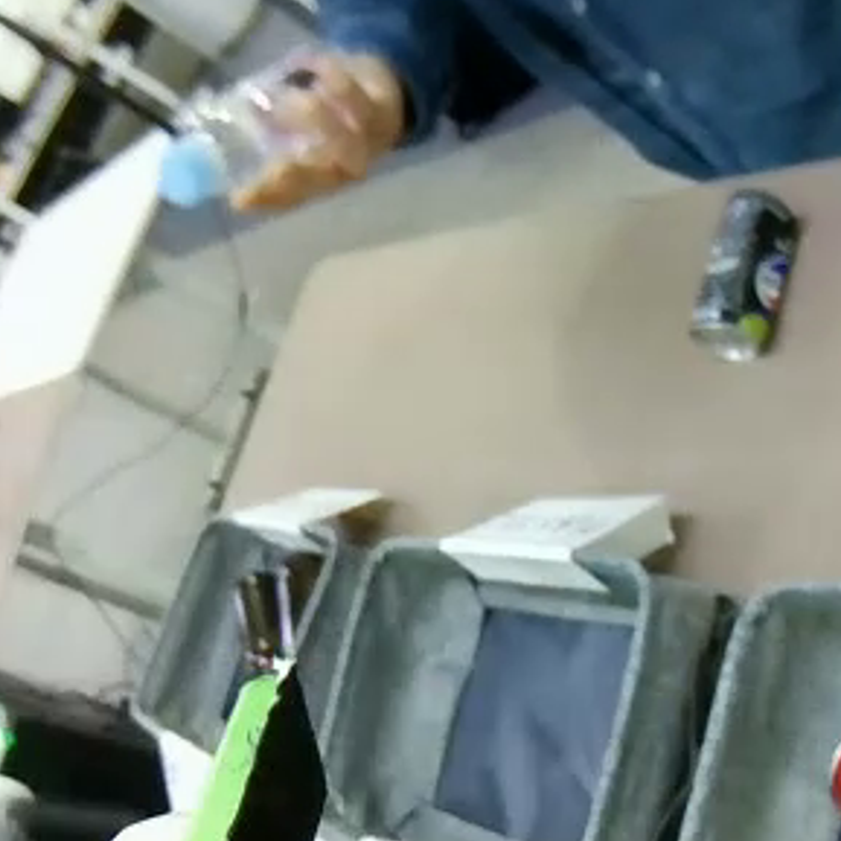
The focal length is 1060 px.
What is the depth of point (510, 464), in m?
0.86
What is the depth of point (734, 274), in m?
0.72
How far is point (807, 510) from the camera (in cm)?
65.2
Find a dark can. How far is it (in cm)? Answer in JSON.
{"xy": [743, 269], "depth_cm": 72.0}
